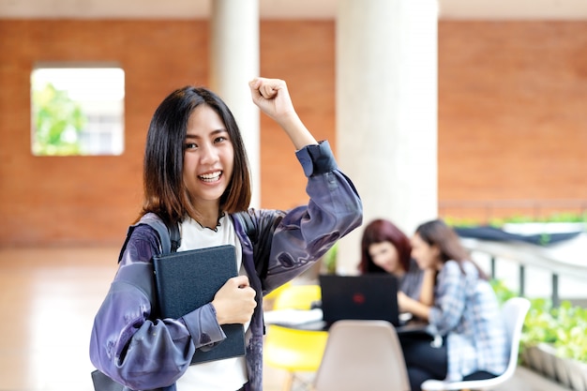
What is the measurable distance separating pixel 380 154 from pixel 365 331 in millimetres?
2503

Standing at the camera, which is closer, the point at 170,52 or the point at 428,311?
the point at 428,311

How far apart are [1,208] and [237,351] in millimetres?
17428

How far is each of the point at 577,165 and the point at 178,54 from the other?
9.12 meters

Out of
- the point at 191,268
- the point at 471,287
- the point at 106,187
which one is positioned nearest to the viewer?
the point at 191,268

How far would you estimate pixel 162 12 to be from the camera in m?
17.2

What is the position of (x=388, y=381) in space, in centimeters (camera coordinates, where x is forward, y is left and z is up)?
(399, -46, -90)

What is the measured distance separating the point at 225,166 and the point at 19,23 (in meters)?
17.5

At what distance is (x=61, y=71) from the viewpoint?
58.4 feet

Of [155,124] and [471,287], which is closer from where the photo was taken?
[155,124]

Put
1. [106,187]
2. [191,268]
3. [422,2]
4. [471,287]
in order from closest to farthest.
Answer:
[191,268]
[471,287]
[422,2]
[106,187]

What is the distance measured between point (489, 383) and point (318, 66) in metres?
14.2

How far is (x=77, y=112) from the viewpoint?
704 inches

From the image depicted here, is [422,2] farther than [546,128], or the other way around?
[546,128]

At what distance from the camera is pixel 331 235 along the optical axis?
1.50 m

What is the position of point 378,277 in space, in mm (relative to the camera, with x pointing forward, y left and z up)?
(4250, -438, -421)

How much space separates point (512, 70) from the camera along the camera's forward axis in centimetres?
1831

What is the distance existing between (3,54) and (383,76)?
13.4 m

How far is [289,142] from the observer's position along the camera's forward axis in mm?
17969

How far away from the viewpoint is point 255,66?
12172mm

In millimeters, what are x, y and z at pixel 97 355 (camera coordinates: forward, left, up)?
(1316, 312, -256)

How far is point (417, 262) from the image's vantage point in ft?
16.5

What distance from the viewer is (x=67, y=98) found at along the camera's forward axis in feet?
58.1
